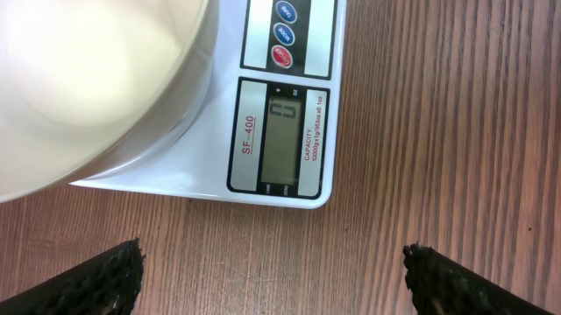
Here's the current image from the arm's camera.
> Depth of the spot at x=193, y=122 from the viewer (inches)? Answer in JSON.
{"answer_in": 6.4}
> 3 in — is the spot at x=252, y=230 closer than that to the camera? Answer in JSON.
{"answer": false}
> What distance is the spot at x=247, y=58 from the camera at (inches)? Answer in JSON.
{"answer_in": 6.6}
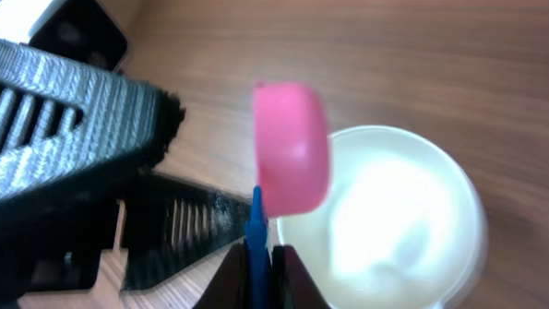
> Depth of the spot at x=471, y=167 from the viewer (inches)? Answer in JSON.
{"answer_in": 13.1}
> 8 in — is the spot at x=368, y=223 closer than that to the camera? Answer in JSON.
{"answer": false}
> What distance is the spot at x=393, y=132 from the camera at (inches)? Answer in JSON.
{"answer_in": 10.9}
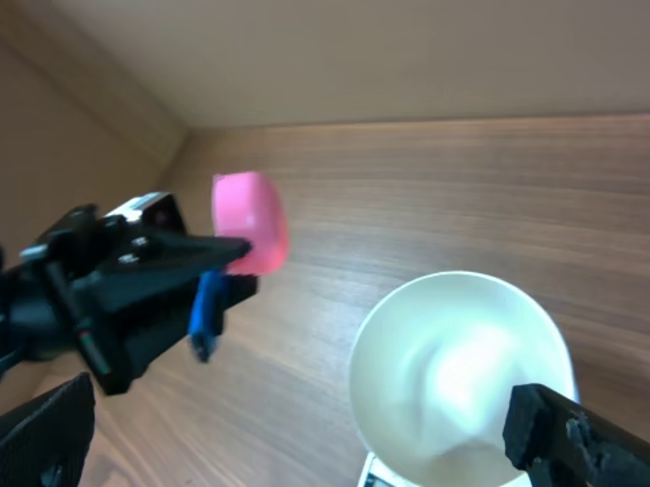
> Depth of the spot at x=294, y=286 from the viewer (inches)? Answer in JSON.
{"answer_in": 23.5}
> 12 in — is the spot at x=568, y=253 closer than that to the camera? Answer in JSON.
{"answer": false}
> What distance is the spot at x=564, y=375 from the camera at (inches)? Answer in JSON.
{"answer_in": 11.8}
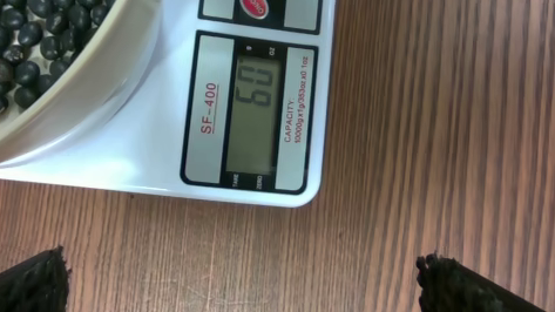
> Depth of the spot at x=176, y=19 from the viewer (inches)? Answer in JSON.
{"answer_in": 6.3}
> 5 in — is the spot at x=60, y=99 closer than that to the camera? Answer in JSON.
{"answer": true}
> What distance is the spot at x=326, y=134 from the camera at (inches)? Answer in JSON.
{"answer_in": 7.3}
